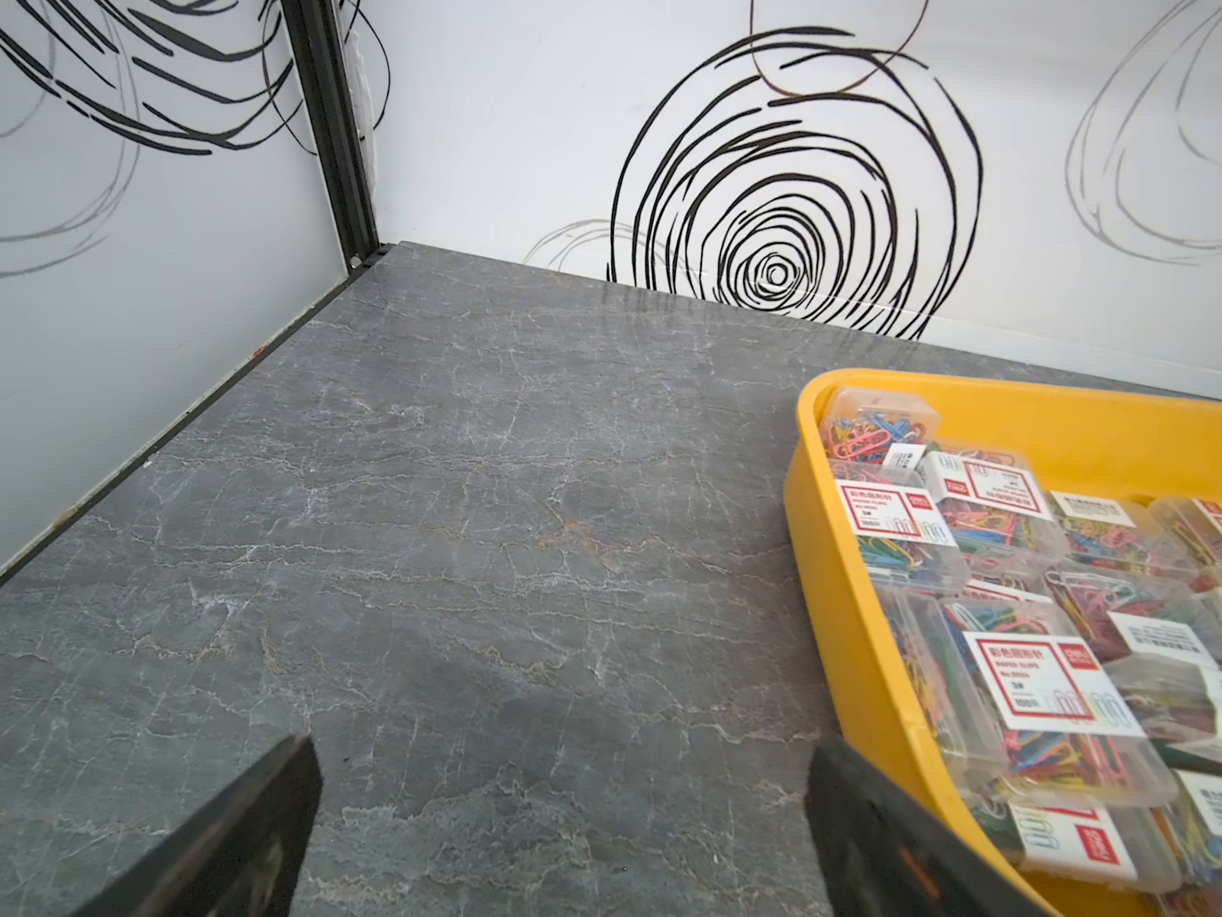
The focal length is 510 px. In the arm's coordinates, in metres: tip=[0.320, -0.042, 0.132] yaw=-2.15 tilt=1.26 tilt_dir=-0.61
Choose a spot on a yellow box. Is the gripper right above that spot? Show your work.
Yellow box: pixel (1105, 444)
Spot straight below the gripper: (535, 881)
Offset right in the picture ≈ 0.326 m
Offset up in the picture ≈ 0.186 m
Picture right, in the arm's axes = (cos(yaw), sin(yaw)) = (cos(-2.15), sin(-2.15)) = (-0.547, -0.837)
Picture up, in the arm's axes = (-sin(yaw), cos(yaw)) = (0.837, -0.547)
Move = offset right × picture right + offset up × picture up = 0.326 × (-0.547, -0.837) + 0.186 × (0.837, -0.547) = (-0.023, -0.375) m
New position = tip + move = (0.320, -0.042) + (-0.023, -0.375) = (0.297, -0.417) m
Length of the move = √((-0.023)² + (-0.375)²) = 0.376 m
Lined up (within 0.02 m)? 0.376 ≥ 0.02, so no
